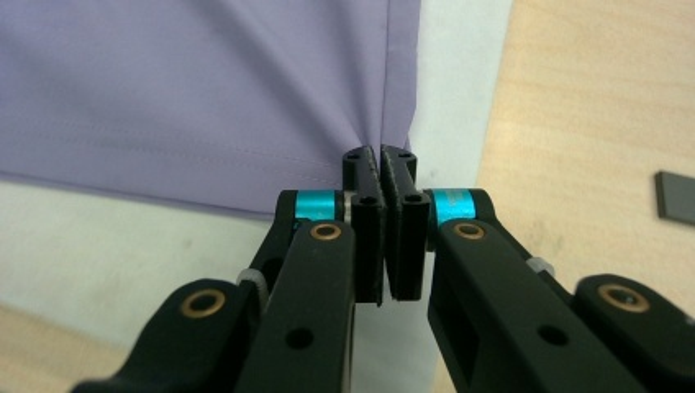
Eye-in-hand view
Q1. Can you tell how far the spot at pixel x=505, y=305 is from the camera?
A1. 5.3 cm.

Q2. For this image, determine the depth of the spot at pixel x=81, y=149.
A2. 13.6 cm.

Q3. From the camera's point of view, is the shorts @ x=189, y=90 more than 6.4 cm away? Answer yes or no.
A3. Yes.

Q4. Order the spot at pixel x=141, y=236 and the spot at pixel x=109, y=61 by distance to the camera: which is closest?
A4. The spot at pixel x=141, y=236.

Q5. Say how much deeper the spot at pixel x=518, y=56 sits than the spot at pixel x=376, y=133.
A5. 4.5 cm.

Q6. What is the distance between the camera and the spot at pixel x=646, y=89?
A6. 16.2 cm.

